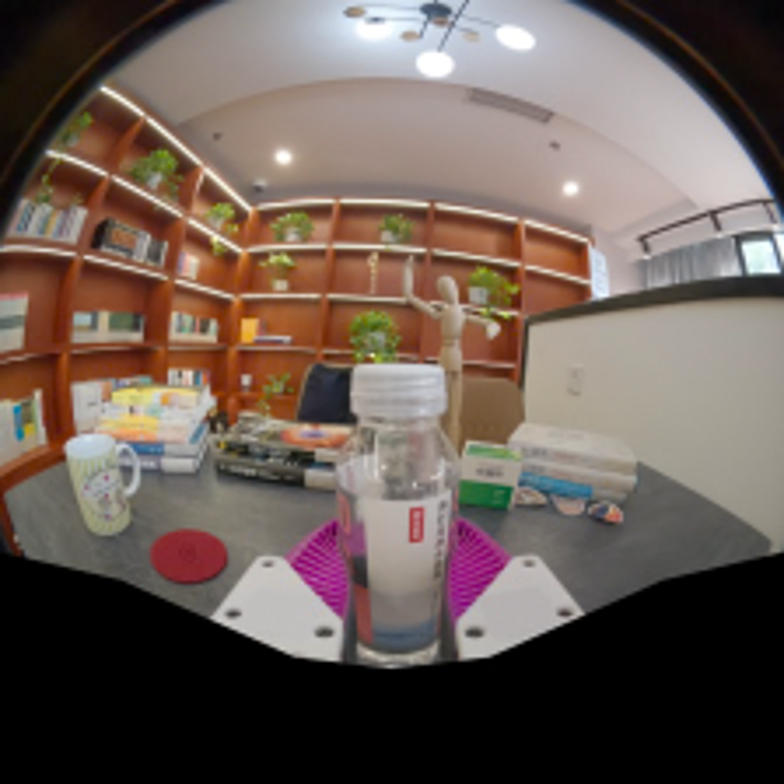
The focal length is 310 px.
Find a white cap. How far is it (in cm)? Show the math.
Position in the image: (376, 390)
Edges: (351, 390), (442, 390)
Span in the image = 442 − 351 = 91 px
True span ≈ 3.2 cm
Distance = focal length × true span / span in the image = 310 × 3.2 / 91 = 10.9 cm
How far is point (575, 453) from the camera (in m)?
0.404
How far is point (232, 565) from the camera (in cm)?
22.1
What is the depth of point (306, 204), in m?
2.184
